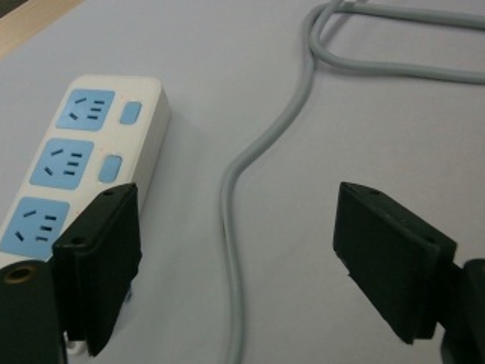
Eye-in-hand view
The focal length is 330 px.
What distance is the power strip at pixel (73, 174) from the camera at? It's about 19.1 centimetres away.
Is the camera closer to point (452, 186) than to point (196, 67)? yes
Between point (336, 305) and the power strip at pixel (73, 174), how far is it? About 16.9 centimetres, straight-line.
Depth of point (329, 110) from the viewer? That's 24.0 centimetres.
Point (29, 163) or point (134, 36): which one is farther away from the camera? I'd go with point (134, 36).
